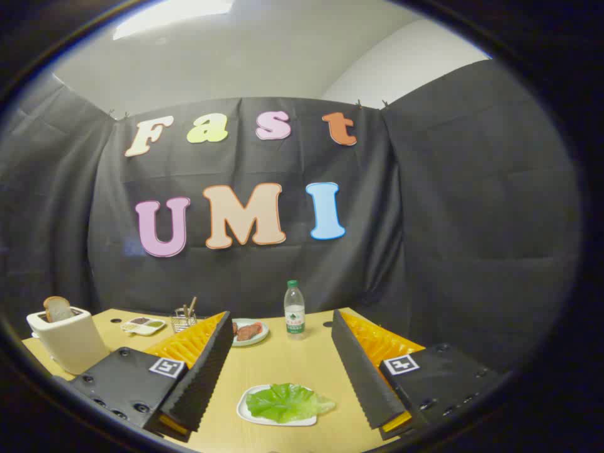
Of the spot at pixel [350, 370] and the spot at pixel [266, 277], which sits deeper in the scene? spot at pixel [266, 277]
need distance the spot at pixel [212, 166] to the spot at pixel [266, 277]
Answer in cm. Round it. 69
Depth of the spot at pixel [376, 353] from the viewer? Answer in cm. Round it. 8
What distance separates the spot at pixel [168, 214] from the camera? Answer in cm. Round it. 86
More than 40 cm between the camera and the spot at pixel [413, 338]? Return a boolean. true
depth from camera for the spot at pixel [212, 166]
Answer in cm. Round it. 95
